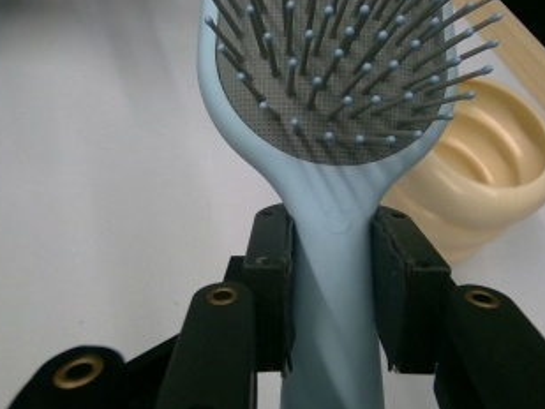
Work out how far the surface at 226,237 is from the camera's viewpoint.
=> ~27.6 centimetres
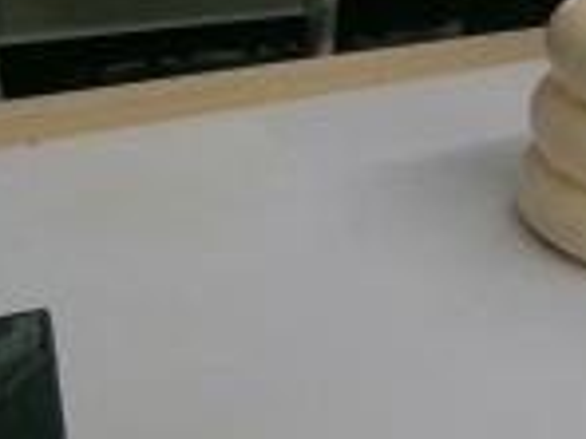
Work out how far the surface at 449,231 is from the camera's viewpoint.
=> ~36.2 centimetres
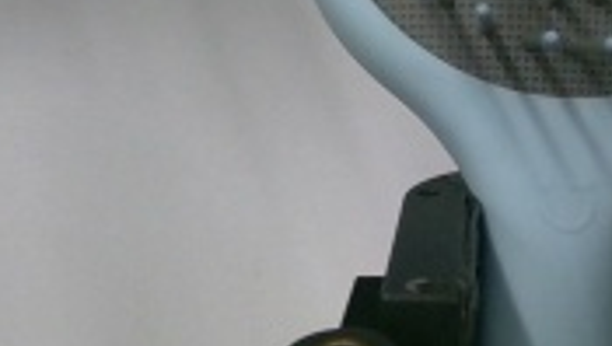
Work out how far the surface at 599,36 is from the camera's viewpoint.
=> ~8.6 centimetres
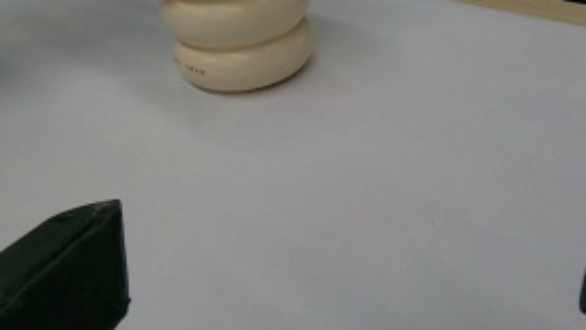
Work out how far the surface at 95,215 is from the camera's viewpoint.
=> ~8.1 centimetres
